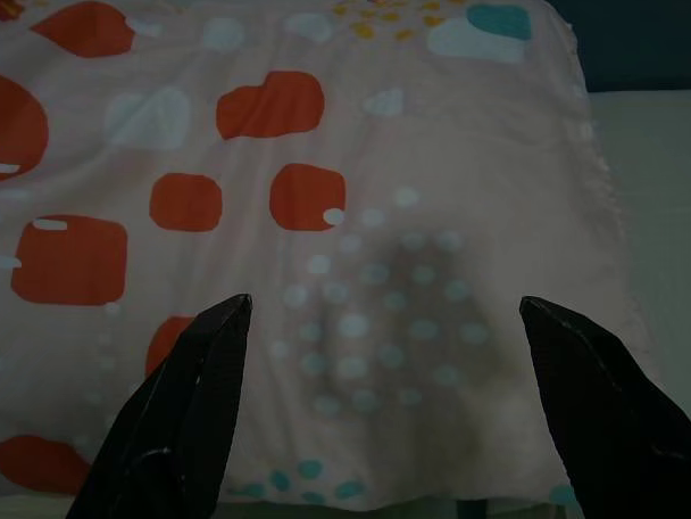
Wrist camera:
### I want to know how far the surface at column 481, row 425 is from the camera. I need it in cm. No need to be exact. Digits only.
25

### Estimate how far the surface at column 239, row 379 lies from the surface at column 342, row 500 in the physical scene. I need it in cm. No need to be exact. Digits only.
21

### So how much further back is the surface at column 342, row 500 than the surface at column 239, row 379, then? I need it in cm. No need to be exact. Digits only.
17

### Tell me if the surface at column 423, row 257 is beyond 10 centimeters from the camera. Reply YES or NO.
YES

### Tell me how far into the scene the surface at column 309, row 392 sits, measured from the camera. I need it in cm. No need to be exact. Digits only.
27

